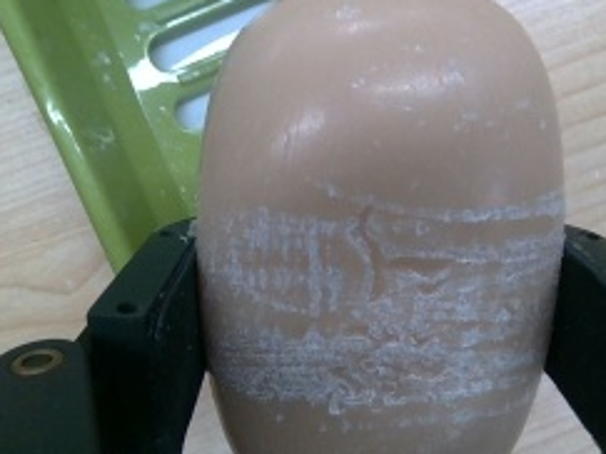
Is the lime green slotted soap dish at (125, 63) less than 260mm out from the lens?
yes
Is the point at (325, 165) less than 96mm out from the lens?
yes
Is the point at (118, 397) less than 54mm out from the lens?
no
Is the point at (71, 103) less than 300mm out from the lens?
yes
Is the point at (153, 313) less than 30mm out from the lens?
no
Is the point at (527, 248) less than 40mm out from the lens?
no
